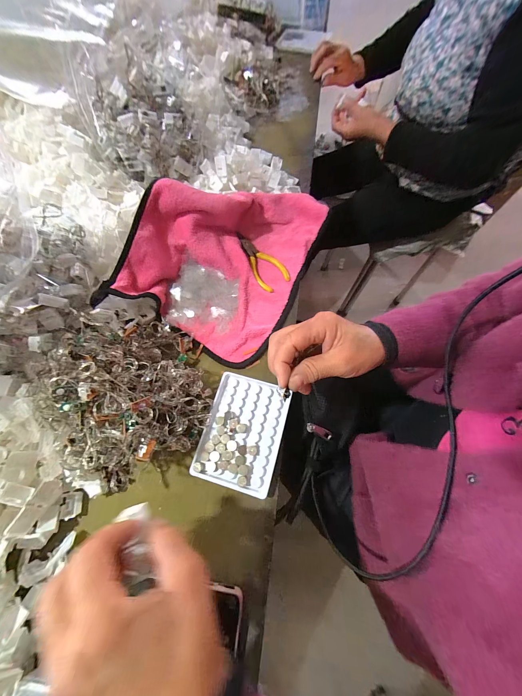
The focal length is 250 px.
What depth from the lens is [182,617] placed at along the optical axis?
0.490 feet

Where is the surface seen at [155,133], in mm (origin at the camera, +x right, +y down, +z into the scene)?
(-160, -326, 374)

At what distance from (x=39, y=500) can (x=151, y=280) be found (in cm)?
28.7

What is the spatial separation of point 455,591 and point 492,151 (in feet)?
2.367

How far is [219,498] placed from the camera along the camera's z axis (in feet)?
0.950

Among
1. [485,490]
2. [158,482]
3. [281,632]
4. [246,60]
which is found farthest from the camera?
[281,632]

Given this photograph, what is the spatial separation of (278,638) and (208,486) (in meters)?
0.880

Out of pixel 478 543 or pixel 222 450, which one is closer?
pixel 478 543

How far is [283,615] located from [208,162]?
4.007 ft

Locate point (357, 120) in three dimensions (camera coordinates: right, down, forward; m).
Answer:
(0.228, -0.538, 0.582)

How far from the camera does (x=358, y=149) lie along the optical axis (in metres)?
0.746

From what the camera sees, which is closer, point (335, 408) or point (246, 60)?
point (335, 408)

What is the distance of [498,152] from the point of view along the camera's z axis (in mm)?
486

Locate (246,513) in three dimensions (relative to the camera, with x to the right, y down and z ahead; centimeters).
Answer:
(-1.7, 19.2, 28.5)

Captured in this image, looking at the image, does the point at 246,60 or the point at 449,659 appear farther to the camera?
the point at 246,60

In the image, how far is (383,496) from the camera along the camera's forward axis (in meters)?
0.276

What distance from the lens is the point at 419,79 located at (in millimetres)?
532

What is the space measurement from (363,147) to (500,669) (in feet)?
3.281

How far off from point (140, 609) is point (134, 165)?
1.714 ft

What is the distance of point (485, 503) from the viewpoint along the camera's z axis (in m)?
0.195

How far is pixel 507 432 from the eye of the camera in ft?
0.696

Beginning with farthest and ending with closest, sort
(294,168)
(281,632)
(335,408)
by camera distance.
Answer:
(281,632), (294,168), (335,408)

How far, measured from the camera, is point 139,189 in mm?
402
